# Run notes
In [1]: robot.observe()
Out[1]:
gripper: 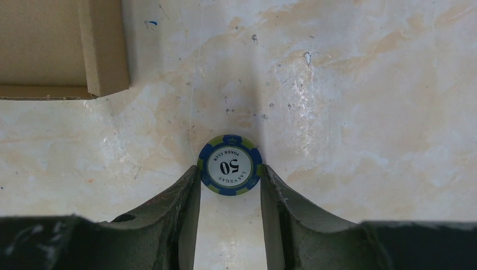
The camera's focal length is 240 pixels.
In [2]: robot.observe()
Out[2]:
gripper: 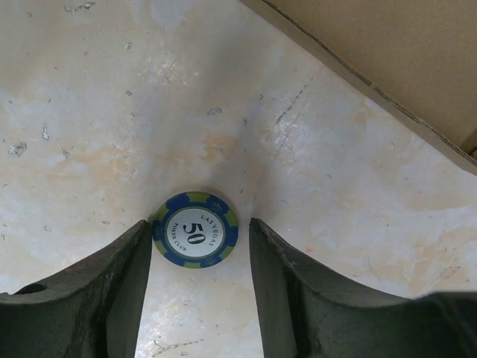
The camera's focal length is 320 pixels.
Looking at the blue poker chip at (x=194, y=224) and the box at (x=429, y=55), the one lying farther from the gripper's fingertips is the box.
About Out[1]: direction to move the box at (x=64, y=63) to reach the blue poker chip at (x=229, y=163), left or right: right
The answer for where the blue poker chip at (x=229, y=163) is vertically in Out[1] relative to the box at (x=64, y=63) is down.
